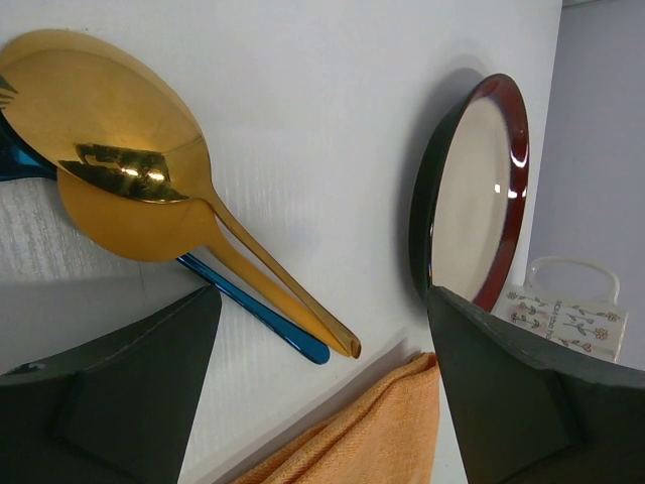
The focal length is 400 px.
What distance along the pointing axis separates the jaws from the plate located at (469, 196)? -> about 14.7 cm
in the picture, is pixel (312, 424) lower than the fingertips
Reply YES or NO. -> YES
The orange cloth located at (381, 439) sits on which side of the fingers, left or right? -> right
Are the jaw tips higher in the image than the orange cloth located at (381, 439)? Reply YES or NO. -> YES
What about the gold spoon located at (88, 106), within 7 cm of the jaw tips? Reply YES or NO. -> NO
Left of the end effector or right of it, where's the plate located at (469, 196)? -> right
